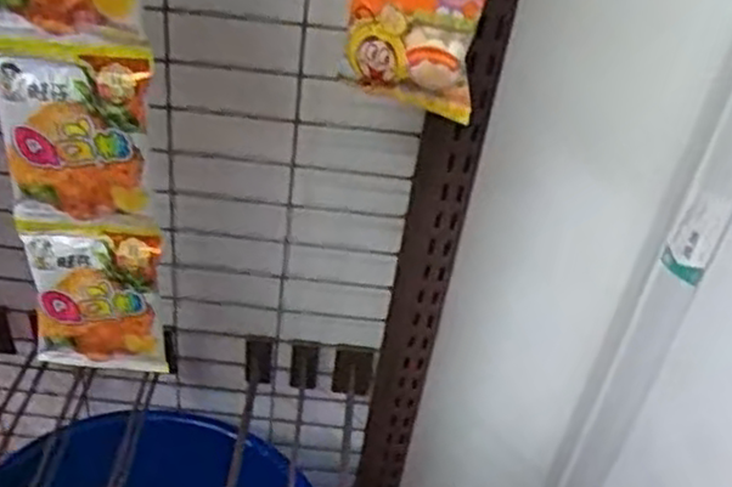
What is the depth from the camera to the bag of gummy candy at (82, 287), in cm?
57.3
